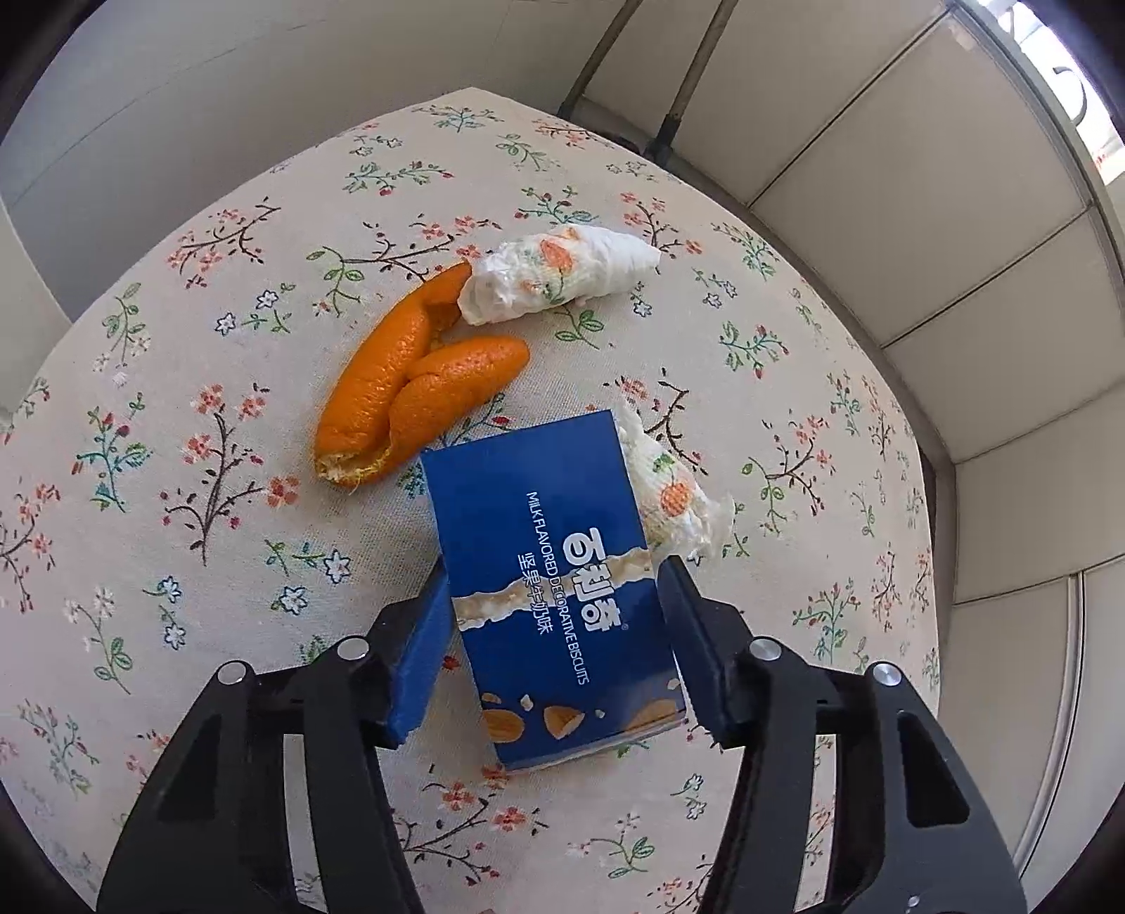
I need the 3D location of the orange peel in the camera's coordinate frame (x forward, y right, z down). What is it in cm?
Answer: (11.7, -4.1, -1.6)
